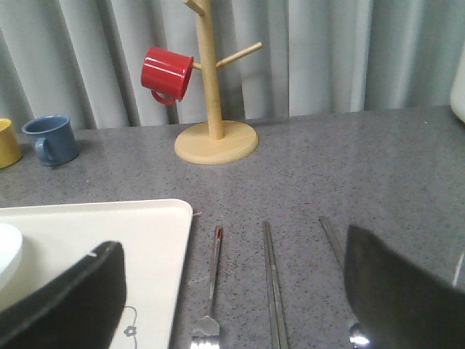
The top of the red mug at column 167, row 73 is 17 cm above the table.
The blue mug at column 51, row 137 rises 7 cm from the table.
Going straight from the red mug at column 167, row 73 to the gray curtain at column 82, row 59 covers 22 cm.
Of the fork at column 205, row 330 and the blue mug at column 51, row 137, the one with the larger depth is the blue mug.
